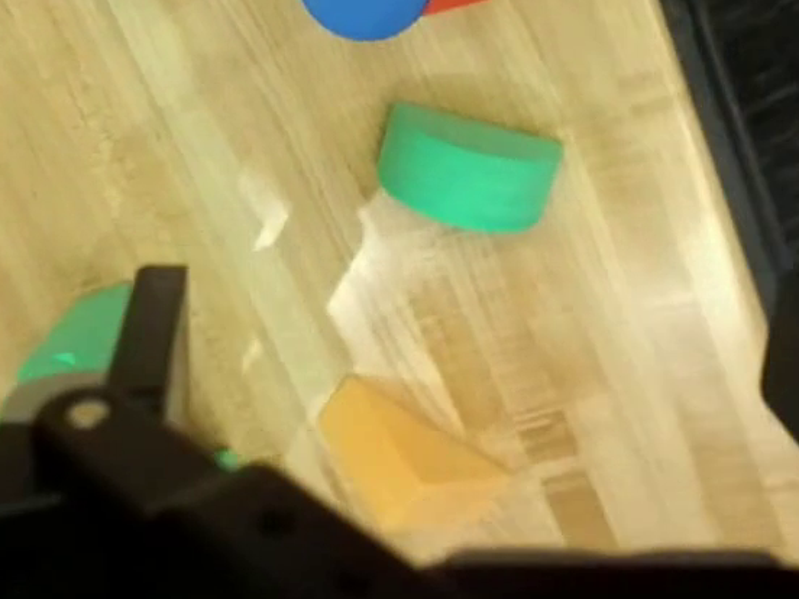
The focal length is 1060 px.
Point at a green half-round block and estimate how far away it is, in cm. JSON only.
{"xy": [466, 171], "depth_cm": 46.6}
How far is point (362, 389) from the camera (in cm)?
56.3
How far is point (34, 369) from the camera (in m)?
0.528
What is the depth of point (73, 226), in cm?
57.6
